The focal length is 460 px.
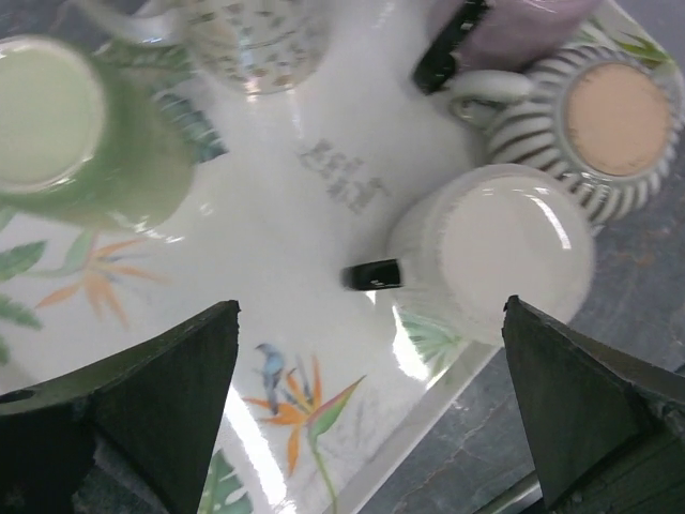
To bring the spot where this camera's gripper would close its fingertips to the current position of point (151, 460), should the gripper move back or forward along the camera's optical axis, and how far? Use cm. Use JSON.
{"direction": "back", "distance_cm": 5.5}

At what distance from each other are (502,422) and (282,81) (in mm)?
262

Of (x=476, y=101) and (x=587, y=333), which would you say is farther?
(x=587, y=333)

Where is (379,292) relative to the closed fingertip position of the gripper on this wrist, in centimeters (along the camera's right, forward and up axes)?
(1.5, 14.8, -0.6)

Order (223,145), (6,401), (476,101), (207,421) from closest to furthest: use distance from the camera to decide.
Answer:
(6,401)
(207,421)
(476,101)
(223,145)

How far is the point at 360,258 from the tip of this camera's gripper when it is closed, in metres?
0.149

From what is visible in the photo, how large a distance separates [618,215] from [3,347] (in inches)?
14.76

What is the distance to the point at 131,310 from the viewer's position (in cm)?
29.7

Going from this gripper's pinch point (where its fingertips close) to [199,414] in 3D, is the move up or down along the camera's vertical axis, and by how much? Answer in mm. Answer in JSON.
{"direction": "down", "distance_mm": 22}

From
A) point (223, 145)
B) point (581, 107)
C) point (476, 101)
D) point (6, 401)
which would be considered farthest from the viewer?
point (223, 145)

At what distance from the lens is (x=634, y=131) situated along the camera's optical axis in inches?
8.96

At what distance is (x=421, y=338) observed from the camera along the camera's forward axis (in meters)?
0.296

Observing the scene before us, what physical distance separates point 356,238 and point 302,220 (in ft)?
0.121

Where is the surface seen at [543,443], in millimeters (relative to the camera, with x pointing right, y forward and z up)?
(50, 111, -47)

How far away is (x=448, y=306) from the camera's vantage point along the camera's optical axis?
206 millimetres

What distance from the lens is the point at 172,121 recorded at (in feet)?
0.975

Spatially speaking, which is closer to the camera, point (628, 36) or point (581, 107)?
point (581, 107)

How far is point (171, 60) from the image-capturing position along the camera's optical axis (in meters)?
0.307

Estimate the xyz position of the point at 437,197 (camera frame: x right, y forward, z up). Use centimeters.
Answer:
(4.5, 21.8, 2.8)

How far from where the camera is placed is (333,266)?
297mm

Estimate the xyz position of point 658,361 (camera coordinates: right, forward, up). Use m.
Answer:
(0.218, 0.301, -0.072)

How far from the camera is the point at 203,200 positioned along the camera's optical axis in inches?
11.82

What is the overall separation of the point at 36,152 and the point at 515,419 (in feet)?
1.004

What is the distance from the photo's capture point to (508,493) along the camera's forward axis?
0.296 m

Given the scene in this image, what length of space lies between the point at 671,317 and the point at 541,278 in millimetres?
174

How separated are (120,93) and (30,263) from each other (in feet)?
0.467

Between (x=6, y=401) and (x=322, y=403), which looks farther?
(x=322, y=403)
